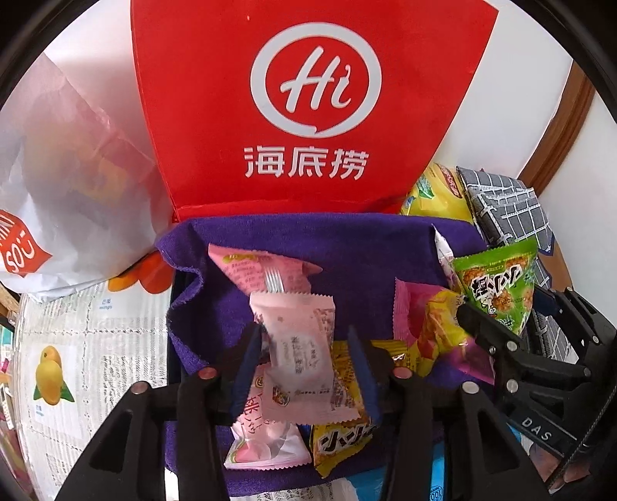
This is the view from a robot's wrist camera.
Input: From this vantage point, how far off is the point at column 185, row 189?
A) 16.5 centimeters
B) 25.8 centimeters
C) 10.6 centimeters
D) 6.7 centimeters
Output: A
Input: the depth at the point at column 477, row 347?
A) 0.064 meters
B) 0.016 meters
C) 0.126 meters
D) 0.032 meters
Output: C
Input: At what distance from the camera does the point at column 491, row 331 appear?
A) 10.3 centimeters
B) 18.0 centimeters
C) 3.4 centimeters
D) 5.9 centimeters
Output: A
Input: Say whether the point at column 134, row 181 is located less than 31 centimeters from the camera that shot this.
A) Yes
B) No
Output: A
